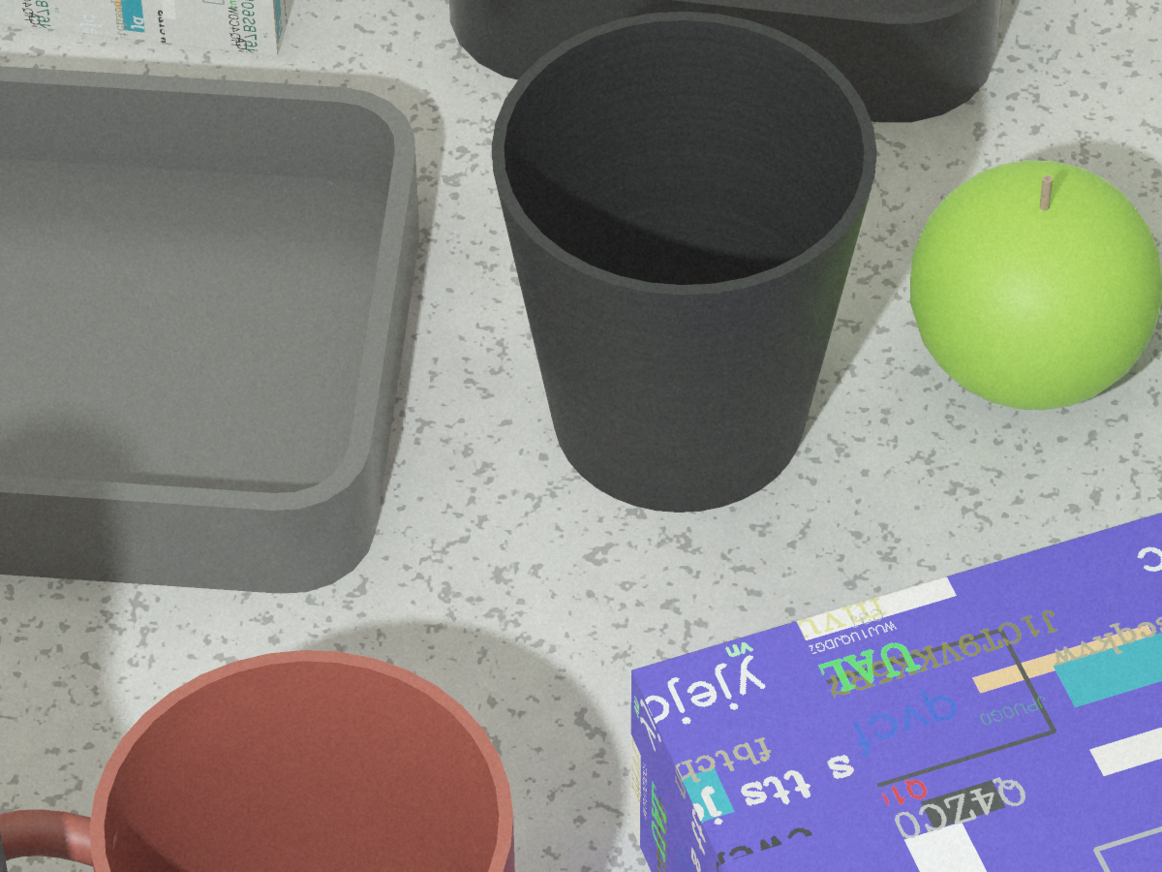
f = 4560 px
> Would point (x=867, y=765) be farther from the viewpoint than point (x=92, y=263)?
no
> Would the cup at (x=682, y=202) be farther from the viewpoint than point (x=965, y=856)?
yes
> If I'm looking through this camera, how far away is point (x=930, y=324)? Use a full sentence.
Seen from the camera, point (x=930, y=324) lies at a depth of 1.131 meters.
